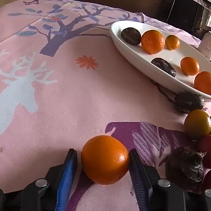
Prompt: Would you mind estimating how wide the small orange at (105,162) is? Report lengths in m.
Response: 0.036 metres

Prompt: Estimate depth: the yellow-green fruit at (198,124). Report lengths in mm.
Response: 155 millimetres

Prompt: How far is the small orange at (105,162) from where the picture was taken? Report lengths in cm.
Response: 10.2 centimetres

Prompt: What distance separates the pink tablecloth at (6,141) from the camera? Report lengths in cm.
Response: 11.9 centimetres

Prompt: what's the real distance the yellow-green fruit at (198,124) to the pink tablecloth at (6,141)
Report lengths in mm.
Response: 194 millimetres

